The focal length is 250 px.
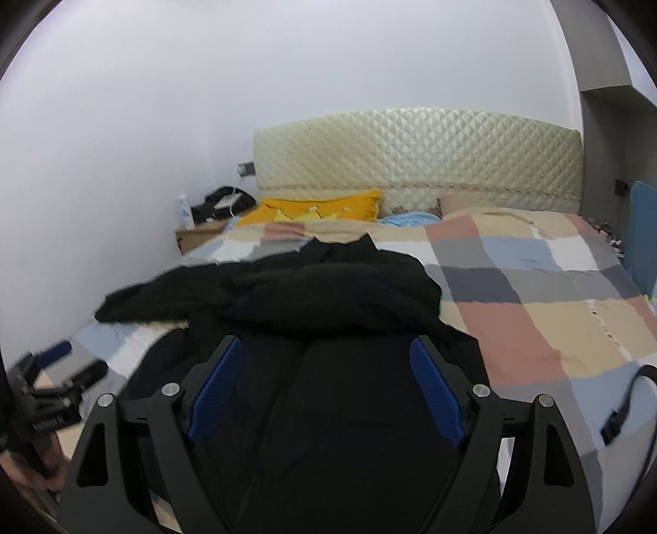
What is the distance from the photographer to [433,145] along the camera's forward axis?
935 millimetres

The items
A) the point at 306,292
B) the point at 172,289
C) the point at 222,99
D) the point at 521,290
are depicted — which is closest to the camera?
the point at 306,292

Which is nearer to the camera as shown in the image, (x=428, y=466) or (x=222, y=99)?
(x=428, y=466)

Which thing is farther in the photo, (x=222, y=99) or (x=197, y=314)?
(x=222, y=99)

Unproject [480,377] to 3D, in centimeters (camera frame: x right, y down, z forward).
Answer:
(19.9, 13.8, 26.1)

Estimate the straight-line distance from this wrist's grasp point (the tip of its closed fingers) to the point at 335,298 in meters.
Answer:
0.270

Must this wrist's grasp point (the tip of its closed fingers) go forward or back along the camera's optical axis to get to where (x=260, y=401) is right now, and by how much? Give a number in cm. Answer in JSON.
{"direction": "forward", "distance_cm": 15.6}

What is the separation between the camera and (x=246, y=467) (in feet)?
0.681

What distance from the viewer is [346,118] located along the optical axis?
102.5 centimetres

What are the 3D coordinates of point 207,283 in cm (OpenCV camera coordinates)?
(-30.2, 3.4, 59.7)

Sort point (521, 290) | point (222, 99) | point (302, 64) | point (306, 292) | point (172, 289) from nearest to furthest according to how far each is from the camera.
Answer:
point (306, 292)
point (521, 290)
point (172, 289)
point (302, 64)
point (222, 99)

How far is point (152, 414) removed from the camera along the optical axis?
5.5 cm

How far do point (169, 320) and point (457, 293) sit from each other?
2.296 feet

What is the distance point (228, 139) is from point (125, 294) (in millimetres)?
1198

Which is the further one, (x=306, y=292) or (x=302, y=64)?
(x=302, y=64)

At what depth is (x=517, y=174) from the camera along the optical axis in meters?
0.813

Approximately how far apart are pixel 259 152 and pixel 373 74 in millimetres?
736

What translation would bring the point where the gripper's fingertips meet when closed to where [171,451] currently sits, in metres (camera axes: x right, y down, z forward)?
(-0.041, 0.011, -0.085)

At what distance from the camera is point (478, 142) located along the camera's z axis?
0.840 metres

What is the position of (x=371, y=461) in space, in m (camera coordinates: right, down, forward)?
(0.046, 0.195, 0.202)

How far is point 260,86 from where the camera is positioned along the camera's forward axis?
3.739 feet

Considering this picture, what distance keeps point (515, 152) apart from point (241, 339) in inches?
47.55

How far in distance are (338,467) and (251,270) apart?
1.733 ft

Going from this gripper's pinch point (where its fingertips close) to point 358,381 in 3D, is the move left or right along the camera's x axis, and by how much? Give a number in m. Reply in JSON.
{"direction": "right", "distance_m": 0.041}

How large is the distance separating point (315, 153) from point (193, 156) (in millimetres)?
849

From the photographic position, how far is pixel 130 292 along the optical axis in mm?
601

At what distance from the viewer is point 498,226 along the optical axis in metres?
0.697
